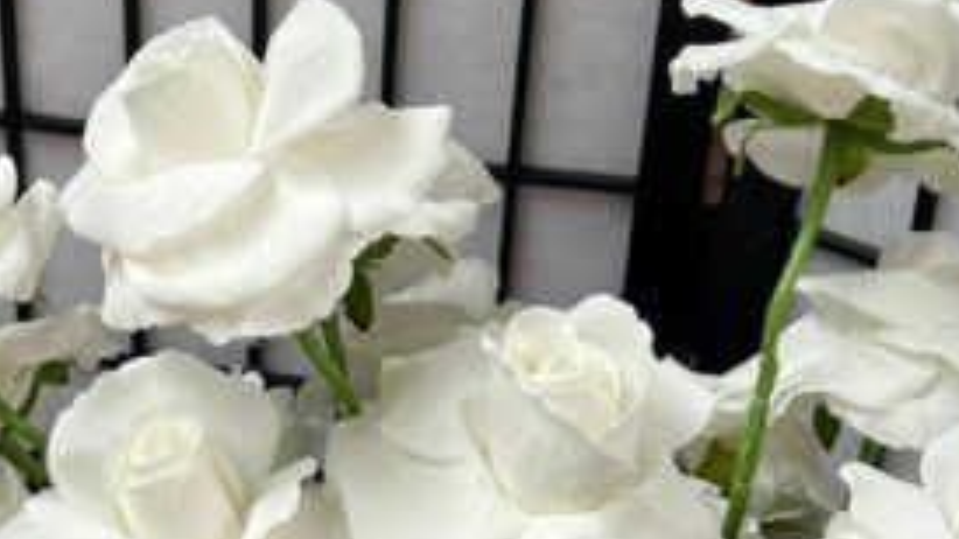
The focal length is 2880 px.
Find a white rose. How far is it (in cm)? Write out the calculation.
Location: (257, 176)
Edges: (68, 215), (453, 141)
Span in pixels = √((453 − 68)² + (215 − 141)²) = 392 px
Real span ≈ 10.5 cm
Distance from the camera = focal length × real span / span in pixels = 2880 × 10.5 / 392 = 77.1 cm
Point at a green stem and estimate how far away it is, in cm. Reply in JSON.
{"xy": [771, 355], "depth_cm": 83.2}
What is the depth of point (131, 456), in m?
0.778
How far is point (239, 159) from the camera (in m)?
0.775
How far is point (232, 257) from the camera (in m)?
0.758
